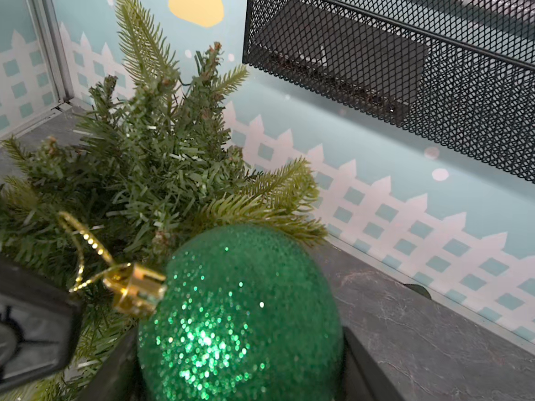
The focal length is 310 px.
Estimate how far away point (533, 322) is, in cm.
53.2
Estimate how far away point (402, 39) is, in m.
0.238
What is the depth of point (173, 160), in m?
0.172
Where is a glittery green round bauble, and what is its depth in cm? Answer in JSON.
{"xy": [241, 337], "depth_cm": 7.1}
